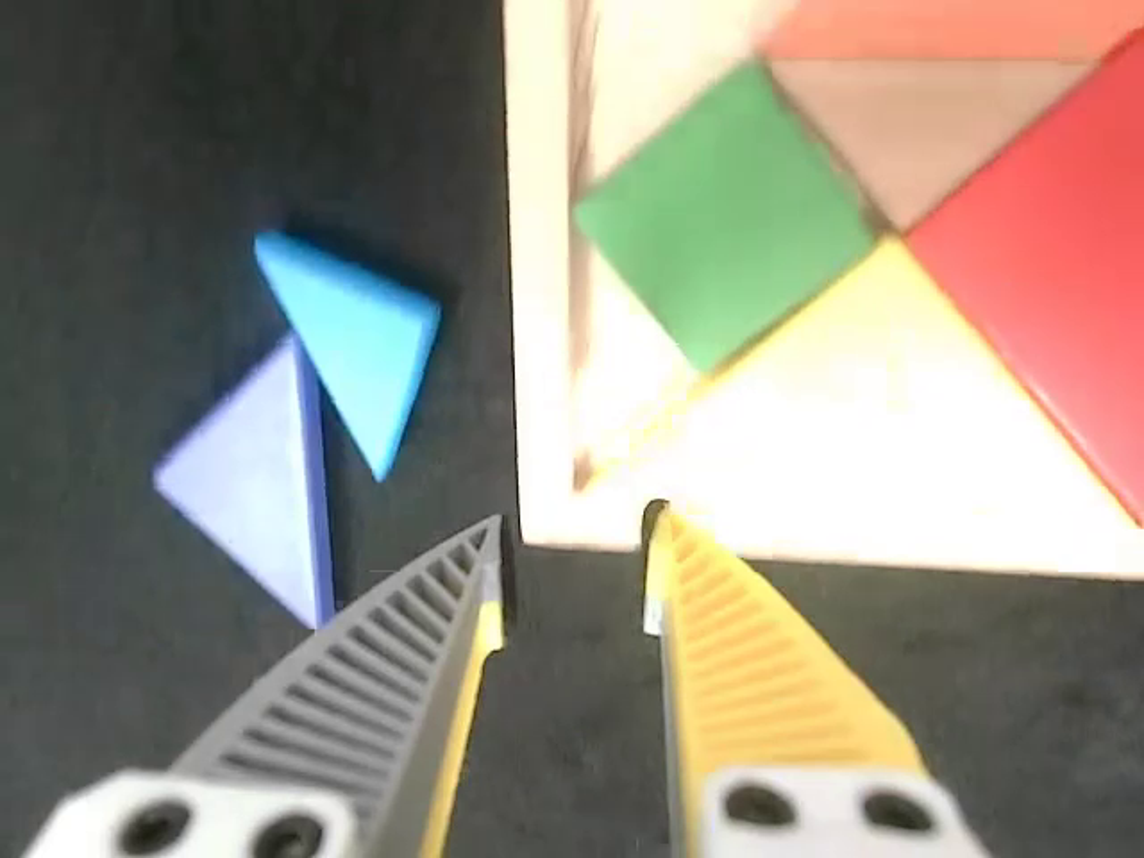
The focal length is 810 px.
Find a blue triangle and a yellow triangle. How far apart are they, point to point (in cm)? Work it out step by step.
Blue triangle: at (358, 331), depth ≈ 14.6 cm
Yellow triangle: at (860, 431), depth ≈ 14.6 cm
Difference in the image plane ≈ 9.2 cm
Depth difference = 14.6 − 14.6 = 0.0 cm
Distance = √(difference in the image plane² + depth difference²) = √(9.2² + 0.0²) = 9.2 cm
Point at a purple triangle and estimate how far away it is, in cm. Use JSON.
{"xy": [258, 474], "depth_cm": 16.2}
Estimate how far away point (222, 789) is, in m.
0.07
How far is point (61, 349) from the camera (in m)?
0.17
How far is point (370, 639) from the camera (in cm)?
9.9
